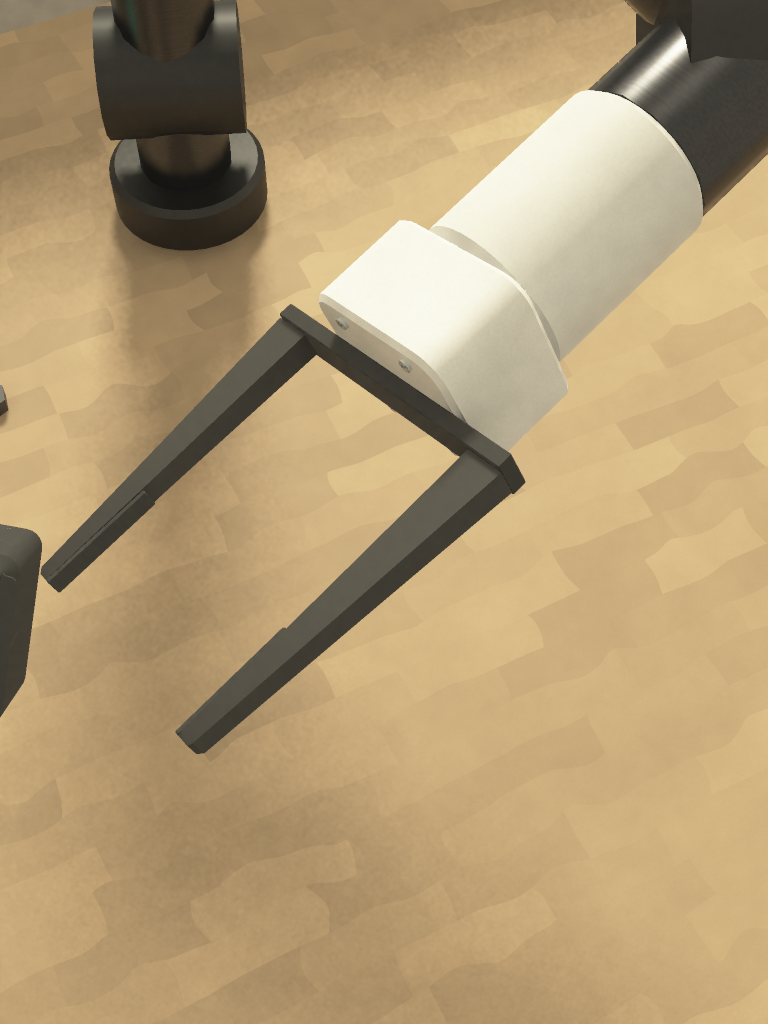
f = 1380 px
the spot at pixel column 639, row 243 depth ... 440 millimetres
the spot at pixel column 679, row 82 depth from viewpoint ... 442 millimetres
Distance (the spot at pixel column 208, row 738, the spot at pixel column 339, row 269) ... 519 millimetres
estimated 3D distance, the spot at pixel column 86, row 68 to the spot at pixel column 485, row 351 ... 661 millimetres
